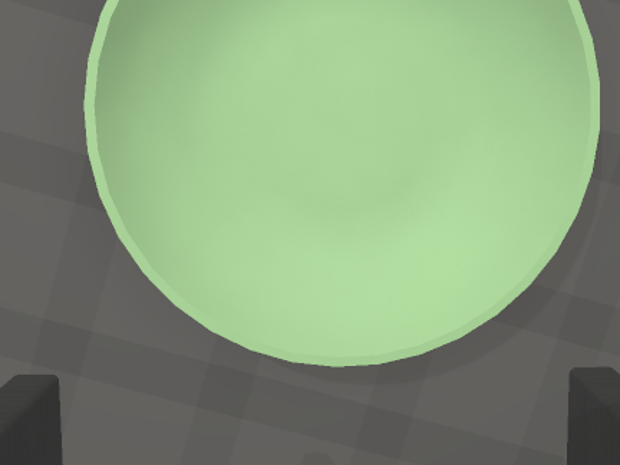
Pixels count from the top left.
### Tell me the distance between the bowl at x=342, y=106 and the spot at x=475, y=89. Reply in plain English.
Straight-line distance, the bowl at x=342, y=106 to the spot at x=475, y=89: 45 millimetres.

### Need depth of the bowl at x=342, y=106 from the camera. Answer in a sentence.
Measured from the camera, the bowl at x=342, y=106 is 242 millimetres away.

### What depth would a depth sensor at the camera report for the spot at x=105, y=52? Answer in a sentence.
The z-distance from the camera to the spot at x=105, y=52 is 212 millimetres.

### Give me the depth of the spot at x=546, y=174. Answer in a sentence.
The distance from the camera to the spot at x=546, y=174 is 231 millimetres.

